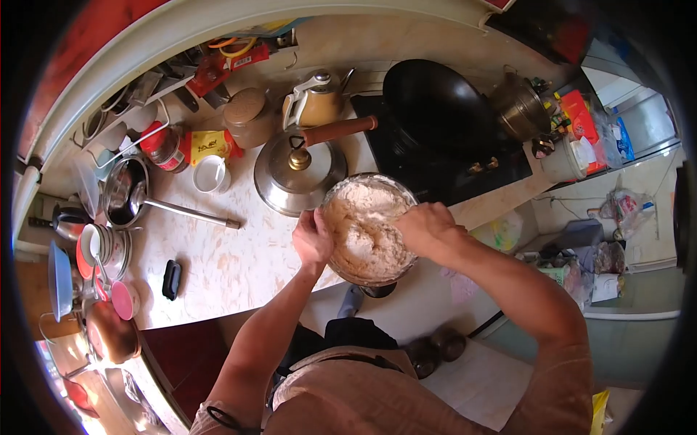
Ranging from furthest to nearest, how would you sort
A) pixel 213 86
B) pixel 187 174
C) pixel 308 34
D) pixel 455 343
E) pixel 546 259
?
pixel 455 343 > pixel 546 259 > pixel 187 174 > pixel 308 34 > pixel 213 86

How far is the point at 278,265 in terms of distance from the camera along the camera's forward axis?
0.507 m

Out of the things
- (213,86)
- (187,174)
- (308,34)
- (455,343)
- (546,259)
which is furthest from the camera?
(455,343)

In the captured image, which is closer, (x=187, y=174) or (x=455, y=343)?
(x=187, y=174)

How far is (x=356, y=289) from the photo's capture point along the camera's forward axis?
120.2 centimetres

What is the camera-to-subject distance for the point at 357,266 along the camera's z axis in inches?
19.02

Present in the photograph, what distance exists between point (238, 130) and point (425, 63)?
0.503 metres

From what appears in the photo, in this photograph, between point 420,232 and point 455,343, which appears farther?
point 455,343

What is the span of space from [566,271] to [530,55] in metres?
0.971

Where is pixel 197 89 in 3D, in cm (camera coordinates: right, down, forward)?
(-26.1, -21.4, 25.9)

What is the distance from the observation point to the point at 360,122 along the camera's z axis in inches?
15.87

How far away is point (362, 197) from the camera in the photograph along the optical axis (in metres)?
0.492

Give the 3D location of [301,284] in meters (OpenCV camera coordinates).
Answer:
(-0.090, 0.116, 0.367)

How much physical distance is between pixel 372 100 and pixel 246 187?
18.23 inches

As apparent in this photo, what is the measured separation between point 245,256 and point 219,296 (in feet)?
0.445

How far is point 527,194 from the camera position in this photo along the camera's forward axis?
0.653 m

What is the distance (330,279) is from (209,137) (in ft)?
1.713

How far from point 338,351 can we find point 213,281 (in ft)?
1.185

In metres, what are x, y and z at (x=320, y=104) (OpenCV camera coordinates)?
(-0.083, -0.286, 0.510)

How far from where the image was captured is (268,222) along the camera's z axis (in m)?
0.523

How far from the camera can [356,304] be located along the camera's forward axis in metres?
1.161

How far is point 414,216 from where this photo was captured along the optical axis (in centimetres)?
34.5

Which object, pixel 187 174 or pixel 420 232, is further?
pixel 187 174
